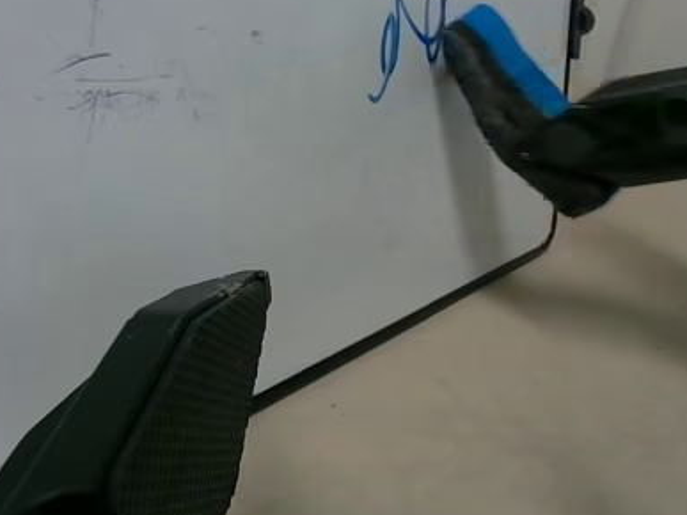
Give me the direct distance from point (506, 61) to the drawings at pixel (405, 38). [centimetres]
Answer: 2.9 cm
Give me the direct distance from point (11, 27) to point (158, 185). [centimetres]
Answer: 4.0 cm
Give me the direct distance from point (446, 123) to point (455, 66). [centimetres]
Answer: 1.9 cm
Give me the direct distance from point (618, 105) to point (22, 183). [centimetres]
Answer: 13.2 cm
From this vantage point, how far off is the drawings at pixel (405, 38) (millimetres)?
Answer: 187 mm
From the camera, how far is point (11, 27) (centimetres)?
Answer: 12.0 cm
